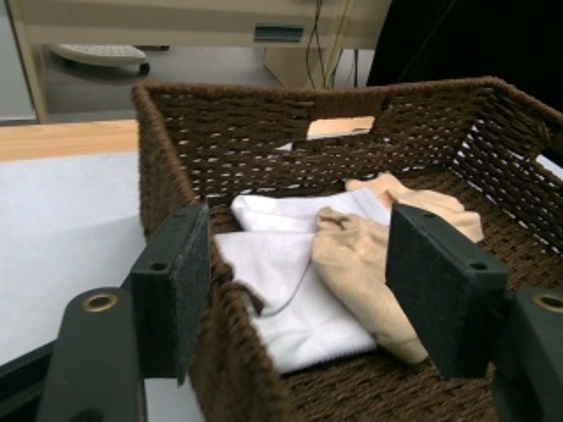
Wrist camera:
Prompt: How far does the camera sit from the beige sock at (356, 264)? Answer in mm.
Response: 282 millimeters

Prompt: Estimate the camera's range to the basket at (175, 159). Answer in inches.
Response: 8.1 inches

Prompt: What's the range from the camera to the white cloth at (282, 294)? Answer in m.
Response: 0.277 meters

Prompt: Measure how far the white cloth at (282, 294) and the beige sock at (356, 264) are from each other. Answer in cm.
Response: 5.8 centimeters

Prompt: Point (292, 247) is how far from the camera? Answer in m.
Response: 0.301 meters

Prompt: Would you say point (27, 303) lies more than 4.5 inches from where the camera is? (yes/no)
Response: yes

